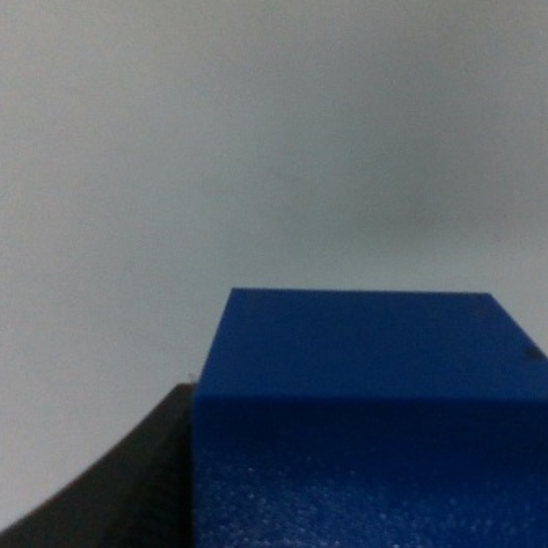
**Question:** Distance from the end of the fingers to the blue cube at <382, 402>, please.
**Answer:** around 1.4 centimeters

